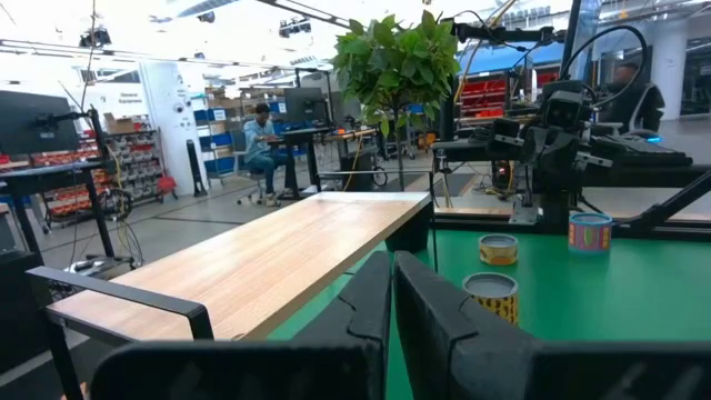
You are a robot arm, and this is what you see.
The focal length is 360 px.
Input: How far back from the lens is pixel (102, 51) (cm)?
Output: 464
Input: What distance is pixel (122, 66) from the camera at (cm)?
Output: 487
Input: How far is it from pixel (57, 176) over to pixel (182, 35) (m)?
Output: 3.18
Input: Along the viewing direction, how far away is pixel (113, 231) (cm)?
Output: 370
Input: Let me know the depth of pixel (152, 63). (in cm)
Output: 503
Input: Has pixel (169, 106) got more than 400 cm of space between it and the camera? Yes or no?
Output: yes
